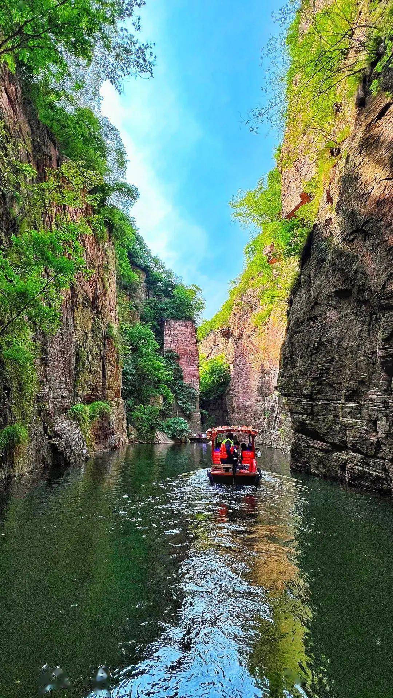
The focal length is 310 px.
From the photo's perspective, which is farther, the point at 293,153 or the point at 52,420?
the point at 293,153

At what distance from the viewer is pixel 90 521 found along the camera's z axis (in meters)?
6.54

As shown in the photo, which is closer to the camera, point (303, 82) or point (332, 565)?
point (332, 565)

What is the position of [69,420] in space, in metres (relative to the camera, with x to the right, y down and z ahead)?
(-6.04, 3.39, 14.59)

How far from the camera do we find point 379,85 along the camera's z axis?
888 cm

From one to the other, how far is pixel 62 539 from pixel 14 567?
110cm

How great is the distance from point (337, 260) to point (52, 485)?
12.1m

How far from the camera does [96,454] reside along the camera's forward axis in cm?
1722

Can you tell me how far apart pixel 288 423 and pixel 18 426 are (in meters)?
21.4

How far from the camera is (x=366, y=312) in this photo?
9883 mm

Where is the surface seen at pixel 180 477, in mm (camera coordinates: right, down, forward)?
(-644, 5103, 12227)

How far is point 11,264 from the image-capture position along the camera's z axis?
8312 millimetres

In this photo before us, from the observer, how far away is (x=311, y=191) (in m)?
16.3

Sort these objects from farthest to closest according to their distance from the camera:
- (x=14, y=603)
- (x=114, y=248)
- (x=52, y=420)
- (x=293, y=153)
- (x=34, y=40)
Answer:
(x=114, y=248) → (x=293, y=153) → (x=52, y=420) → (x=34, y=40) → (x=14, y=603)

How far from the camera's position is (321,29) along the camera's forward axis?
845 cm

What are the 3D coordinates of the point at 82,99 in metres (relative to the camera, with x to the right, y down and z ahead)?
(-7.76, -17.02, 20.91)

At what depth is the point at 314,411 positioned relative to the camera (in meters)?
12.5

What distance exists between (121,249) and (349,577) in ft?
109

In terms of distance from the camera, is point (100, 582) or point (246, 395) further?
point (246, 395)

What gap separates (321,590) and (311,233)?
43.7 feet

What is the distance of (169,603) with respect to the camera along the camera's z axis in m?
3.77

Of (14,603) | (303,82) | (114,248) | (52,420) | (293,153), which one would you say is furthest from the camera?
(114,248)

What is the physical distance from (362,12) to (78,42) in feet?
30.9
